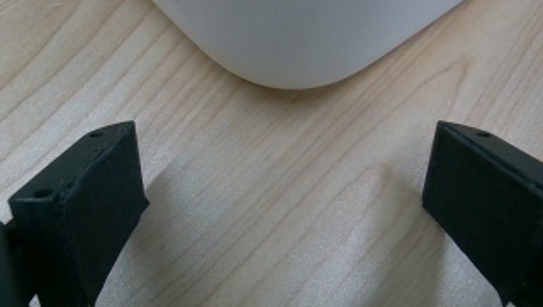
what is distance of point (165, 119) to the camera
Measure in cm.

That's 12.4 centimeters.

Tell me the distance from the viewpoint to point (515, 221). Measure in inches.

Depth: 2.9 inches.

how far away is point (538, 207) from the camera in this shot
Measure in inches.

The depth is 2.7 inches.

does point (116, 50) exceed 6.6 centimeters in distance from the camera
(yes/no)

yes

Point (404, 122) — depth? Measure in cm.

Around 12.9 centimeters.

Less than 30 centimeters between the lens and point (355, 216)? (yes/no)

yes

